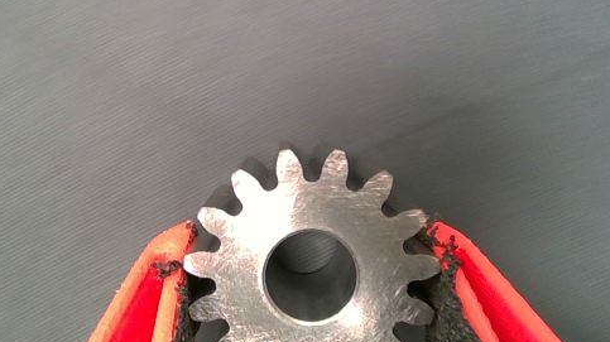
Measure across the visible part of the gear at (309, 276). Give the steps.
Actual span ~ 3.8 cm
Edge pixels: (197, 276), (432, 276)
Span in the image = 432 - 197 = 235 px
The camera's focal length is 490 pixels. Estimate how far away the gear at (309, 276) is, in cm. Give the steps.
Distance = focal length * actual span / span in the image = 490 * 3.8 / 235 = 7.9 cm
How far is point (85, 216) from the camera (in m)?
0.111
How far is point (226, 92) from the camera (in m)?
0.109
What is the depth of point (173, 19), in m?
0.109
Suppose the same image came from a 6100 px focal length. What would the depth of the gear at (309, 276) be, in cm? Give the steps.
Distance = focal length * actual span / span in the image = 6100 * 3.8 / 235 = 98.6 cm
